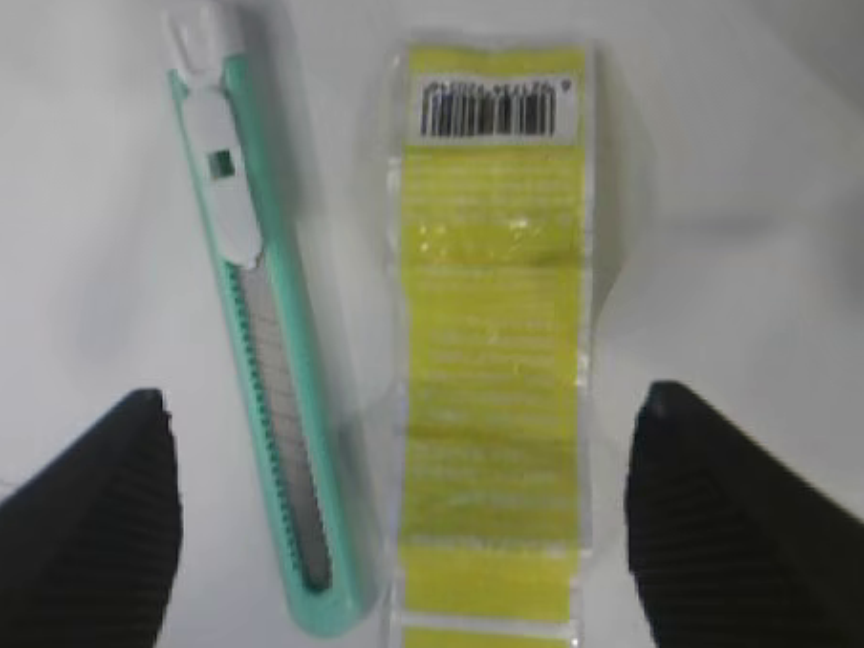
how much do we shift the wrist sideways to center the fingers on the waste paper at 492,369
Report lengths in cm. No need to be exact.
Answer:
2 cm to the right
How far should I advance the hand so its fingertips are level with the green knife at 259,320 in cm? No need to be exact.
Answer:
6 cm
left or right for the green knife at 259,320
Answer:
left
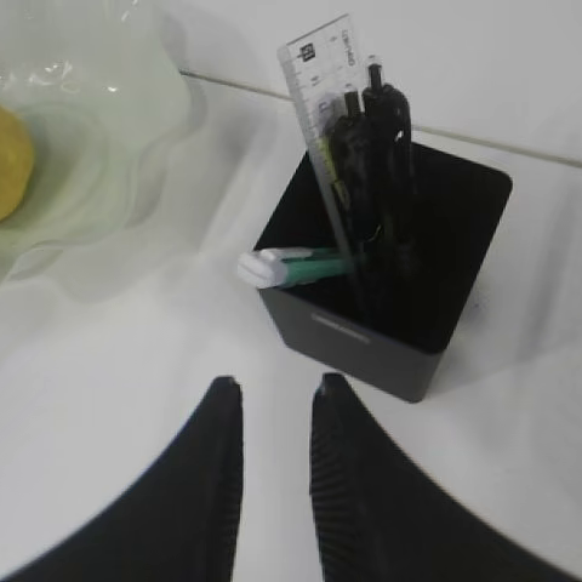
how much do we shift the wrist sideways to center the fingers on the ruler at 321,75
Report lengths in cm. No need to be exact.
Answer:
2 cm to the right
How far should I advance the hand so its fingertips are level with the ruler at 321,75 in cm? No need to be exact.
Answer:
11 cm
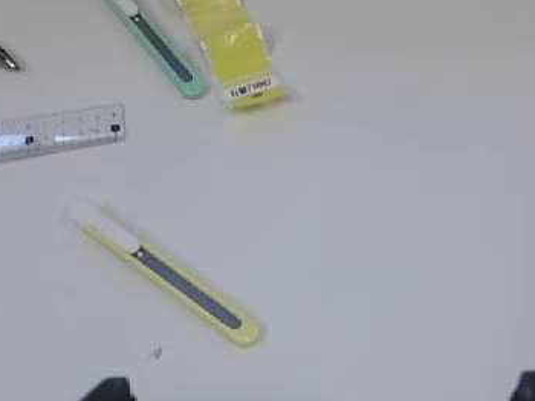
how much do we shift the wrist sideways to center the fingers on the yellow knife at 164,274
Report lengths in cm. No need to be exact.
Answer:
7 cm to the left
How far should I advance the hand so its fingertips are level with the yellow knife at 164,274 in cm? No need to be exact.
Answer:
25 cm
